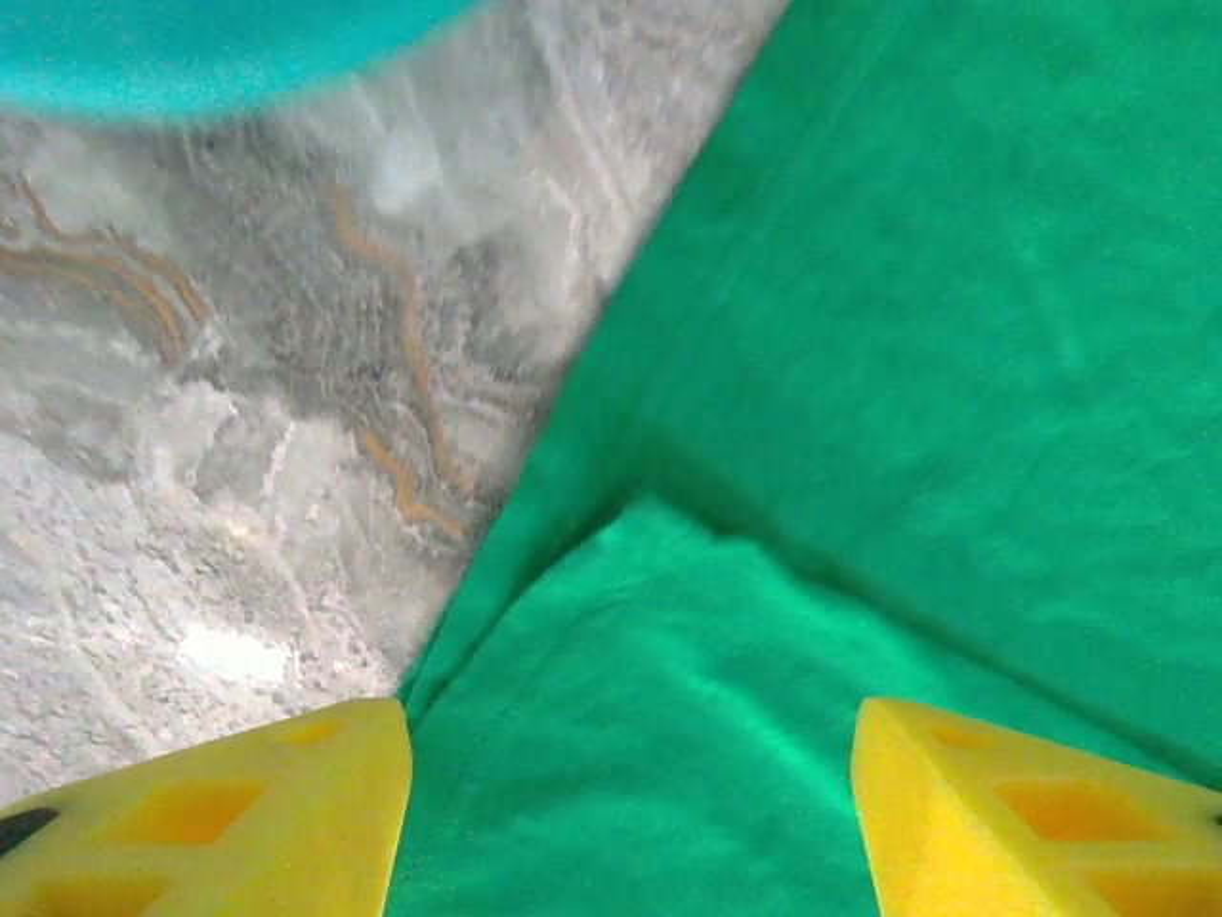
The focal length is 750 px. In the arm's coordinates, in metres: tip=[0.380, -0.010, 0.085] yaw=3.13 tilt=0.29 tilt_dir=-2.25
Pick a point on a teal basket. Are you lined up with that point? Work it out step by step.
Teal basket: at (96, 58)
Where the gripper would land: (572, 562)
Gap right in the image ~ -0.076 m
Gap up in the image ~ 0.092 m
Image right, in the arm's axes = (cos(yaw), sin(yaw)) = (cos(3.13), sin(3.13)) = (-1.000, 0.012)
Image up, in the arm's axes = (-sin(yaw), cos(yaw)) = (-0.012, -1.000)
Move = gap right * image right + gap up * image up = -0.076 * (-1.000, 0.012) + 0.092 * (-0.012, -1.000) = (0.075, -0.093) m
New position = tip + move = (0.380, -0.010) + (0.075, -0.093) = (0.455, -0.103) m
Distance to move = sqrt(0.075**2 + (-0.093)**2) = 0.119 m
Lined up (within 0.02 m)? 0.119 >= 0.02, so no
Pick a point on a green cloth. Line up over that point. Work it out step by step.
Green cloth: at (905, 352)
Where the gripper would land: (572, 562)
Gap right in the image ~ 0.071 m
Gap up in the image ~ 0.042 m
Image right, in the arm's axes = (cos(yaw), sin(yaw)) = (cos(3.13), sin(3.13)) = (-1.000, 0.012)
Image up, in the arm's axes = (-sin(yaw), cos(yaw)) = (-0.012, -1.000)
Move = gap right * image right + gap up * image up = 0.071 * (-1.000, 0.012) + 0.042 * (-0.012, -1.000) = (-0.072, -0.041) m
New position = tip + move = (0.380, -0.010) + (-0.072, -0.041) = (0.308, -0.051) m
Distance to move = sqrt((-0.072)**2 + (-0.041)**2) = 0.083 m
Lined up before moving (within 0.02 m)? 0.083 >= 0.02, so no
